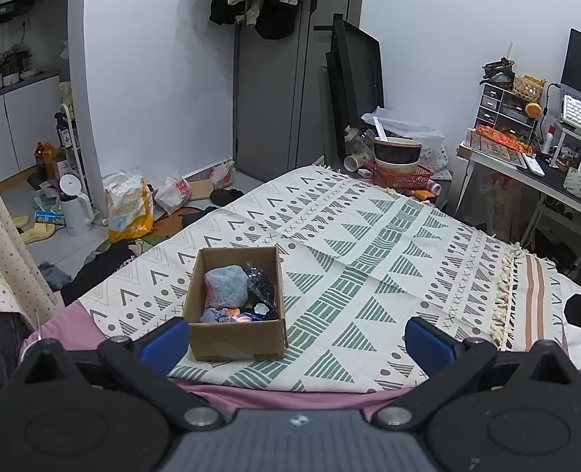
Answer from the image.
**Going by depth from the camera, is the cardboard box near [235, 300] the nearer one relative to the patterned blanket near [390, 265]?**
yes

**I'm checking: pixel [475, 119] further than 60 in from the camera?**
no

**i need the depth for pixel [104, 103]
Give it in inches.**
48.9 in

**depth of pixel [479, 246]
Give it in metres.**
0.789 m

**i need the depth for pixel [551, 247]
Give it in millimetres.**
1045 mm

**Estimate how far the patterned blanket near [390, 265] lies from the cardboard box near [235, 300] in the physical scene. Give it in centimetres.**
35.6 cm

